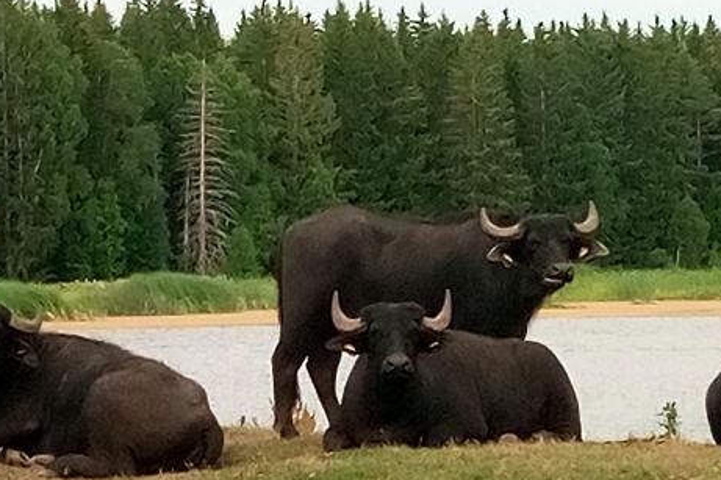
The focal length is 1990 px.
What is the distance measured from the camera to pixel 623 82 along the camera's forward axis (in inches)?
3086

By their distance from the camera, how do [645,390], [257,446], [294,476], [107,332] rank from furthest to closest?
[107,332]
[645,390]
[257,446]
[294,476]

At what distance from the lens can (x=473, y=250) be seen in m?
14.2

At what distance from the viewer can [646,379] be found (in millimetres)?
30203

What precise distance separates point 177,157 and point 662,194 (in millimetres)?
19498

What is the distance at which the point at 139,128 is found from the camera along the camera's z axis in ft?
214

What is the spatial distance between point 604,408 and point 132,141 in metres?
41.2

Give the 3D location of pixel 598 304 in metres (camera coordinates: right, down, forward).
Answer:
(6.34, 1.71, 53.15)

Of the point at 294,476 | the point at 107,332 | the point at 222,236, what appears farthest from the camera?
the point at 222,236

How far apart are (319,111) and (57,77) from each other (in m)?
12.5

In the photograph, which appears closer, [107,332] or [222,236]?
[107,332]

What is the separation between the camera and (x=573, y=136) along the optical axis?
244 feet

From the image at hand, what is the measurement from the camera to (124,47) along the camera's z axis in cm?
7059

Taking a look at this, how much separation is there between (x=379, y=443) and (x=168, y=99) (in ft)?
189

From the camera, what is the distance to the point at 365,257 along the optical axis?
14269 millimetres

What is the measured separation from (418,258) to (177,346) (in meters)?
22.7

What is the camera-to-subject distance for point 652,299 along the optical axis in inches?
2180

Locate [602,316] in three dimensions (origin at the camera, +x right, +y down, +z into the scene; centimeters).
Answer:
(610, 193, 5014)

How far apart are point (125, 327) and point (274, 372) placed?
28.2 metres

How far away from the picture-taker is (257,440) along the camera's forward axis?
46.3 feet

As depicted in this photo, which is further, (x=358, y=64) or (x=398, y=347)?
(x=358, y=64)

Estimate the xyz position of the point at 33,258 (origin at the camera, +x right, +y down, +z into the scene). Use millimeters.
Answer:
(-9846, 564, 59882)

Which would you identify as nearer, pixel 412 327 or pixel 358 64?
pixel 412 327
